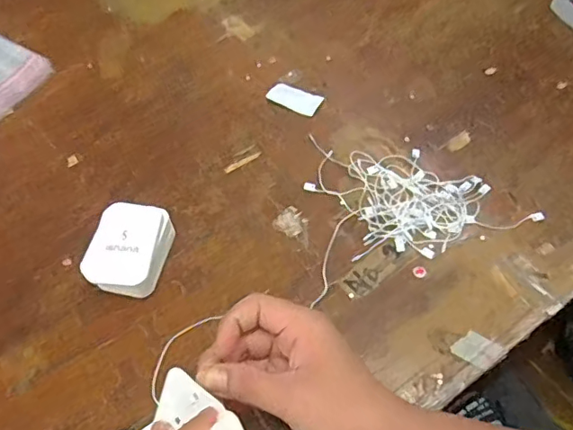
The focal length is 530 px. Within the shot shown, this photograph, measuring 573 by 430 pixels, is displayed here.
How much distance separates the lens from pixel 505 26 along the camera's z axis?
1.935 feet

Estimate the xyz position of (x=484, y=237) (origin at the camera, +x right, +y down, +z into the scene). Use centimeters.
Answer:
(16.7, 1.9, 45.0)

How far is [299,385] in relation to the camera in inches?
11.59

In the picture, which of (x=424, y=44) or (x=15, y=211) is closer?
(x=15, y=211)

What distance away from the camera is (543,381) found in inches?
38.01

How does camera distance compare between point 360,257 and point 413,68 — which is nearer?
point 360,257

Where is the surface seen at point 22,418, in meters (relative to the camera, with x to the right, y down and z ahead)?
(-0.194, 0.149, 0.389)

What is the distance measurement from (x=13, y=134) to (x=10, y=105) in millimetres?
39

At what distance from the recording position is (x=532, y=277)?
0.430 metres

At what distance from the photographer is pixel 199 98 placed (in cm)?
54.7

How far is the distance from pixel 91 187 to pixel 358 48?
1.037 ft

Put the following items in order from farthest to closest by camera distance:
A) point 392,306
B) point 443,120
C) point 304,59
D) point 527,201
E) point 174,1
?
point 174,1
point 304,59
point 443,120
point 527,201
point 392,306

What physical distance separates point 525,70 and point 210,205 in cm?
35.8

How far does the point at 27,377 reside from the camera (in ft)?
1.325

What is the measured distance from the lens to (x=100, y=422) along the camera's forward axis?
0.385 m

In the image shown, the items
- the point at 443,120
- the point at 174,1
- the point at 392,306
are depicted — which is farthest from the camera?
the point at 174,1

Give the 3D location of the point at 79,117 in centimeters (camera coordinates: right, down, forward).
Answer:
(-21.0, -9.9, 53.9)

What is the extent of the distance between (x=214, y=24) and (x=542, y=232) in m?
0.411

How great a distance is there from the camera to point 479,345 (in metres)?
0.402

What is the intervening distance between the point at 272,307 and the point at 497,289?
0.210 metres

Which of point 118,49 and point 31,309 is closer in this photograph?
point 31,309

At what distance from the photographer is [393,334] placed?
40.9 cm

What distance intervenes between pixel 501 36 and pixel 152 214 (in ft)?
1.388
